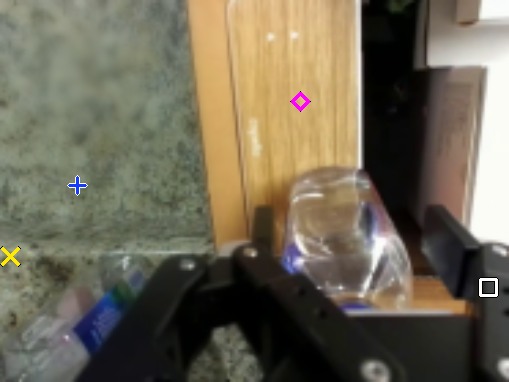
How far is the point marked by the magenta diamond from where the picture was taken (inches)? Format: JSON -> {"result_in": 11.5}
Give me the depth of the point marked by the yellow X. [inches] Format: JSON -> {"result_in": 17.0}
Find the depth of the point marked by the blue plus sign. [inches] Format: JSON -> {"result_in": 20.7}
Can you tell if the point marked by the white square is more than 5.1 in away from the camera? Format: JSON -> {"result": false}
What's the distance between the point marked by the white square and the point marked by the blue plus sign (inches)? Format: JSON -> {"result_in": 20.5}
